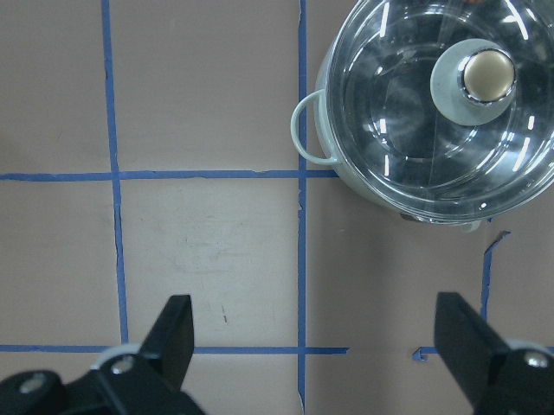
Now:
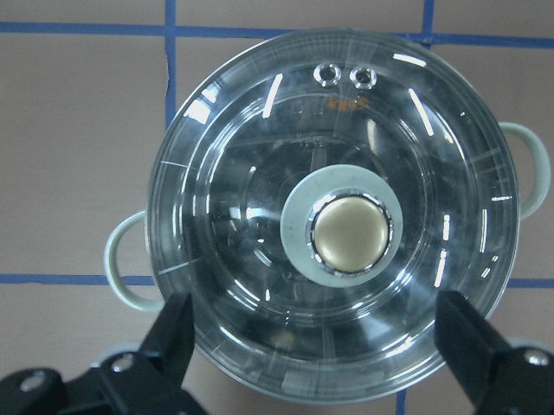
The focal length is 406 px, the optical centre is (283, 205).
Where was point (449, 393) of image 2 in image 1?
[527, 264]
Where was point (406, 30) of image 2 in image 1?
out of view
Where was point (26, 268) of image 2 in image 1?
[193, 165]
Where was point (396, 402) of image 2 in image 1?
[482, 271]
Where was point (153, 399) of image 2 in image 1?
on the gripper
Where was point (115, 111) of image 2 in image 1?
[261, 39]
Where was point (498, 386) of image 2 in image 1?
on the gripper
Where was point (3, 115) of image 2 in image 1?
[177, 45]
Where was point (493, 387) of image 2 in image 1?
on the gripper
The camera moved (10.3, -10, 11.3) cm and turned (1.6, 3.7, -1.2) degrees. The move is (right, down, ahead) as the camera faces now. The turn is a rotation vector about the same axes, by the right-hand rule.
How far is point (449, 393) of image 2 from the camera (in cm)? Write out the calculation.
In image 1: (527, 264)
Lens distortion: small
Without the rotation = (527, 264) rotated by (-1.6, -3.7, 1.2) degrees = (492, 278)
Disparity in y = 278 - 393 = -115 px
Pixels from centre = 278 - 205 = 73 px
Depth = (focal length · move down - pixels from centre · move ahead) / disparity = (406 · (-10) - 73 · 11.3) / (-115) = (-4060 - 824.9) / (-115) = -4884.9 / (-115) = 42.5 cm
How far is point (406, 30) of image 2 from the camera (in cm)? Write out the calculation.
In image 1: out of view, so can't triangulate
Depth ≈ 38.0 cm
